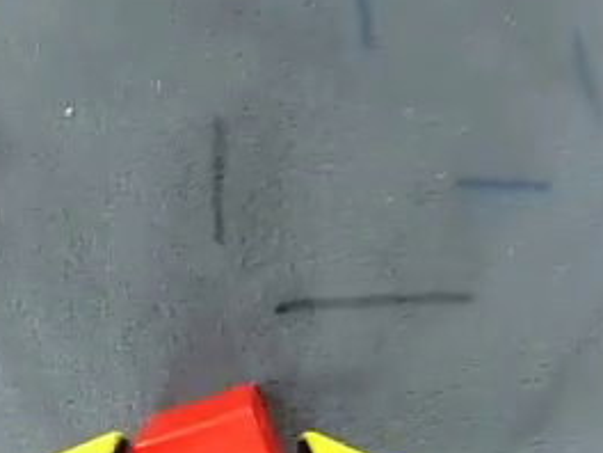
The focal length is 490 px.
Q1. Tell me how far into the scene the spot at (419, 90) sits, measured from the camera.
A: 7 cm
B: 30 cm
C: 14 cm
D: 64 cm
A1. C: 14 cm

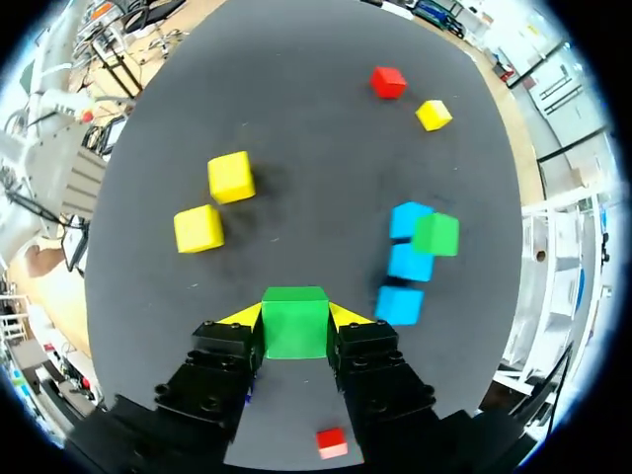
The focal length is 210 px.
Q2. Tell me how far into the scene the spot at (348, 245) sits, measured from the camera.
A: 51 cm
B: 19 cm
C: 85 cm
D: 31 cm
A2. B: 19 cm

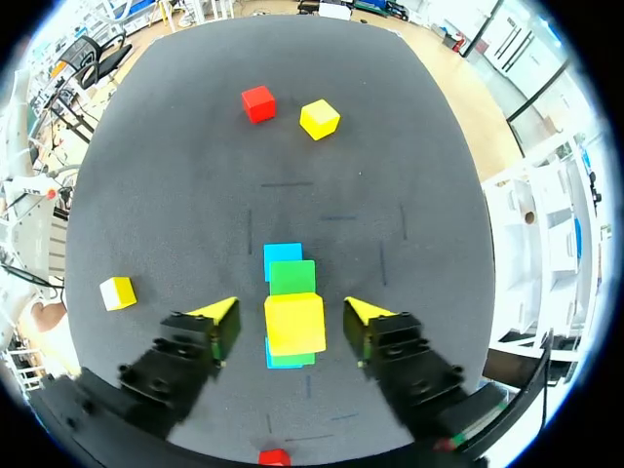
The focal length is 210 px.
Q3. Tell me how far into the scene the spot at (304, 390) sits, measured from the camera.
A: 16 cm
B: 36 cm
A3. A: 16 cm

